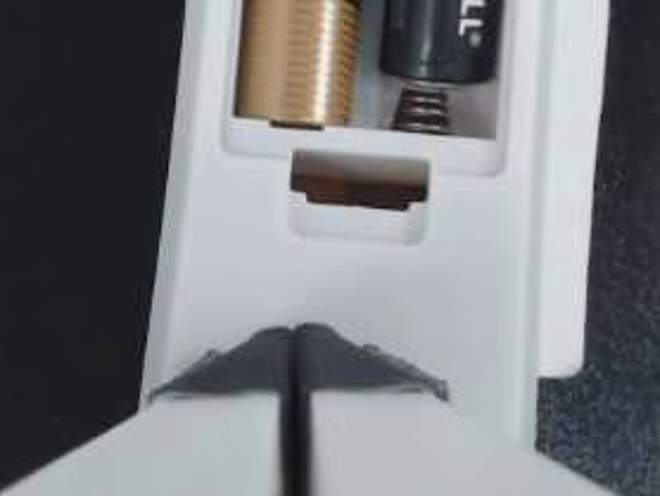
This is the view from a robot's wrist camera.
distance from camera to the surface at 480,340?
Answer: Maybe 6.2 inches.
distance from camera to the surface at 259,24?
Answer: Maybe 6.9 inches.
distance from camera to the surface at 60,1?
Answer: Maybe 8.1 inches.
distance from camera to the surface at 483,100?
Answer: Maybe 7.1 inches.
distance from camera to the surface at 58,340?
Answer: Maybe 7.9 inches.
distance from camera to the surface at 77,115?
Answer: Maybe 8.0 inches.
